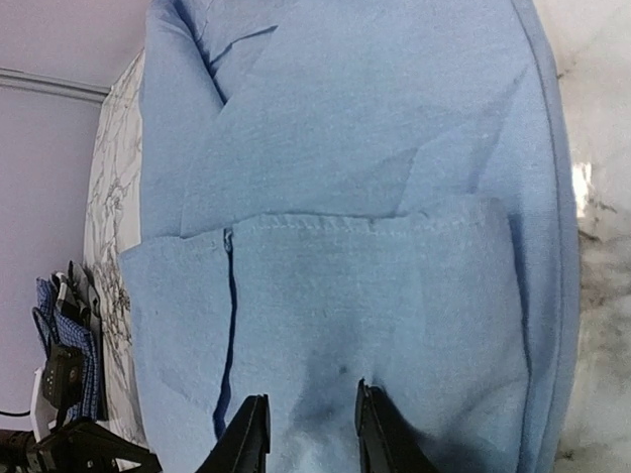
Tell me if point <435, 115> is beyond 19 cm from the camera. No.
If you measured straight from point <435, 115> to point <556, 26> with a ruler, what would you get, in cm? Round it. 5
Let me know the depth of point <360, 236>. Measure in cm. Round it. 10
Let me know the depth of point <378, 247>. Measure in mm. 94
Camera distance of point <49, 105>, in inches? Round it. 22
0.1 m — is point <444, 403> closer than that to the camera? Yes.
